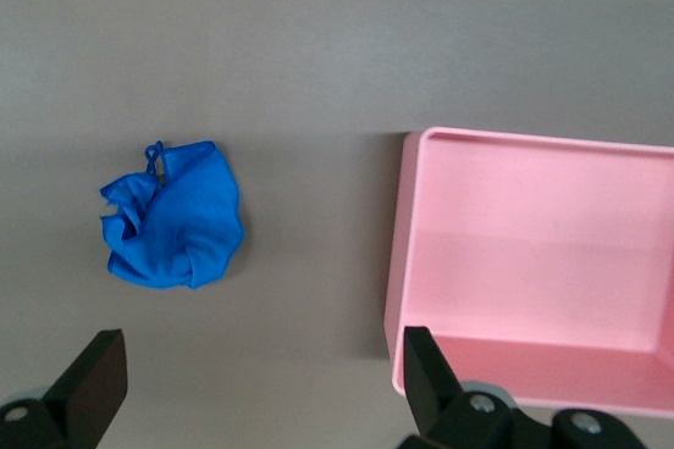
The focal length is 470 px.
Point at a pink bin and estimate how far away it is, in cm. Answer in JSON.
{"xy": [539, 256], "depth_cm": 50.5}
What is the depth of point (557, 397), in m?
0.436
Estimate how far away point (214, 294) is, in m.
0.523
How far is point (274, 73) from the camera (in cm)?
48.8
